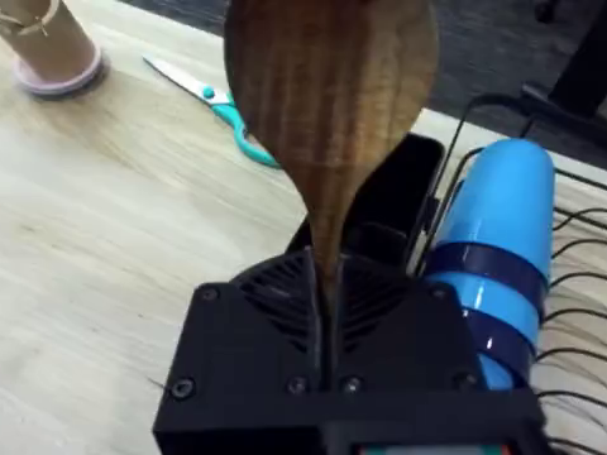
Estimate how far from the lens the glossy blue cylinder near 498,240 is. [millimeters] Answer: 260
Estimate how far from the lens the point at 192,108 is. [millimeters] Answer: 431
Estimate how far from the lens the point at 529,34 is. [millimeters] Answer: 1882
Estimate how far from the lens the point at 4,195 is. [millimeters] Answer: 385
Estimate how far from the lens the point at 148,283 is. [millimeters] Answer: 347
